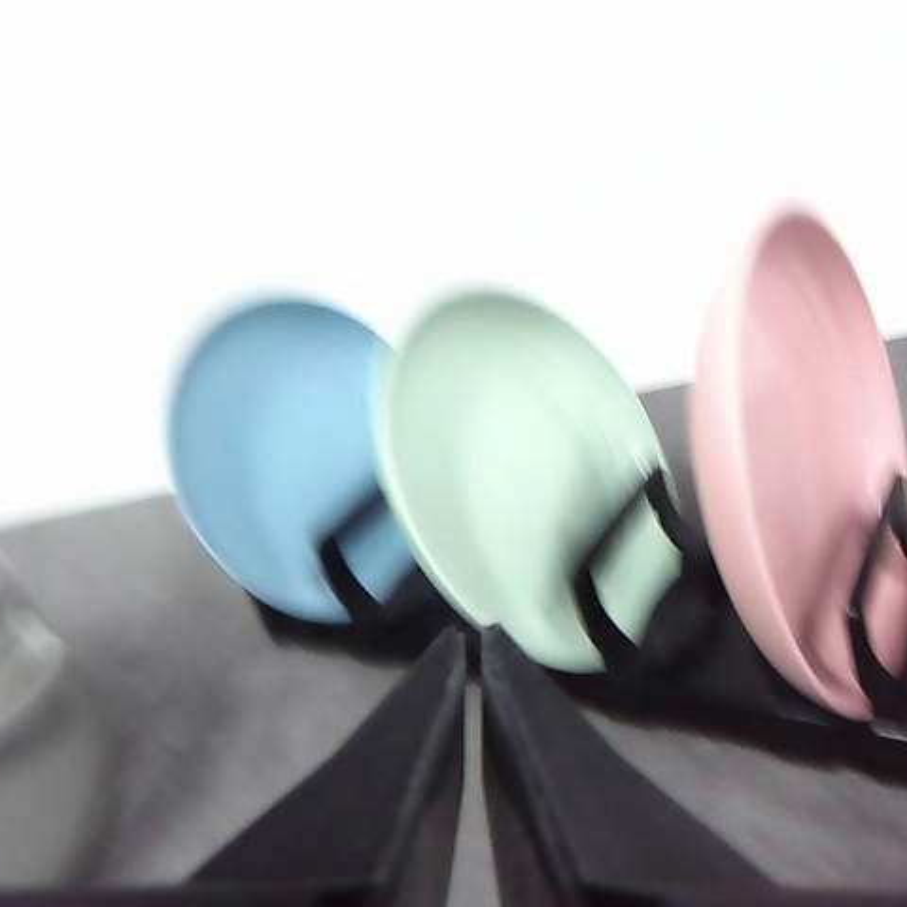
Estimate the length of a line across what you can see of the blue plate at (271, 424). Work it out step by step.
Physical size ≈ 18.7 cm
Opposite edges: (260, 598), (287, 299)
Apparent size = √((287 − 260)² + (598 − 299)²) = 300 px
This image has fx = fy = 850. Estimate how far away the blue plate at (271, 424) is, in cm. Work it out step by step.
Distance from the camera = focal length × physical size ÷ apparent size = 850 × 18.7 ÷ 300 = 53.0 cm
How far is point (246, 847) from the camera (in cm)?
7.3
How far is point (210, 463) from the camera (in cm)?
48.1
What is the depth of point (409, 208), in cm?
71.0
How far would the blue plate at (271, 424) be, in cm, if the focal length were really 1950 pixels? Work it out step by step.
Distance from the camera = focal length × physical size ÷ apparent size = 1950 × 18.7 ÷ 300 = 121.5 cm
